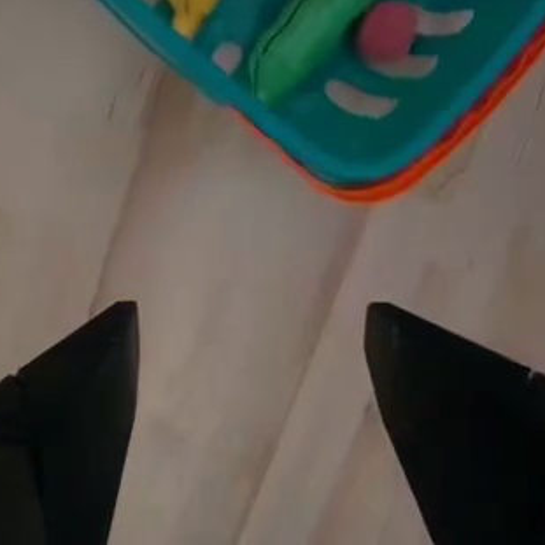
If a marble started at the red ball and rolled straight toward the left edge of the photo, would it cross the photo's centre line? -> yes
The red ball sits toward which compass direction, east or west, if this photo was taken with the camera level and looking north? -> east
